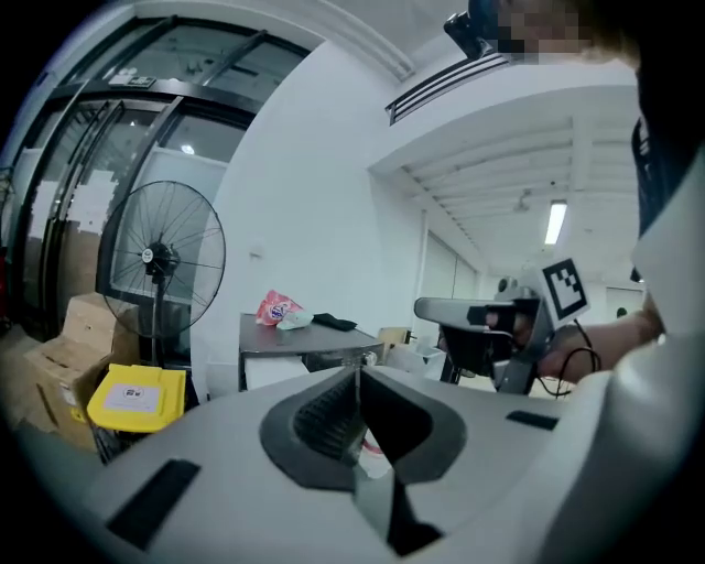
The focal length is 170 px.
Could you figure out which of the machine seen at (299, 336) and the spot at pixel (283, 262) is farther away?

the spot at pixel (283, 262)

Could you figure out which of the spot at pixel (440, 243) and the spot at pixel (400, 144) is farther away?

the spot at pixel (440, 243)

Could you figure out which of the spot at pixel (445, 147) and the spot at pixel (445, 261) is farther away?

the spot at pixel (445, 261)

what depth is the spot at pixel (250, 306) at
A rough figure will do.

1.07 meters

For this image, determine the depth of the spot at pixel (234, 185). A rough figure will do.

0.92 meters

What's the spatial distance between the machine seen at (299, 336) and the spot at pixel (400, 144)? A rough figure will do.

1.74 meters

